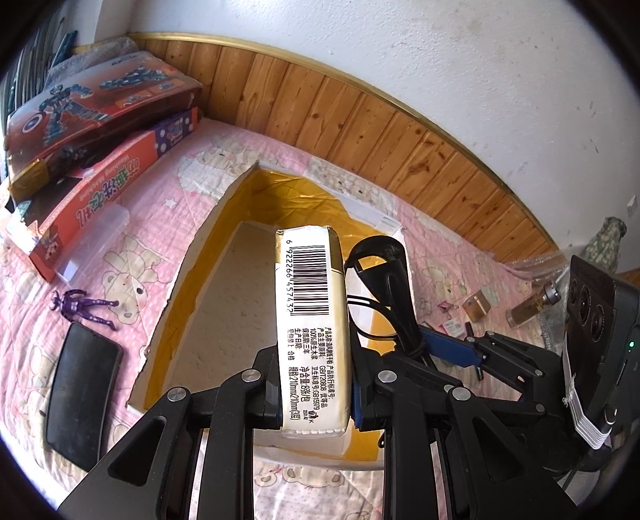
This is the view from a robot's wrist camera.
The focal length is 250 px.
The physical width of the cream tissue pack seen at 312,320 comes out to two centimetres.
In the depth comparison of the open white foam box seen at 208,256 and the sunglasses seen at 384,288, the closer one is the sunglasses.
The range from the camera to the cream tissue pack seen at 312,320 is eight centimetres.
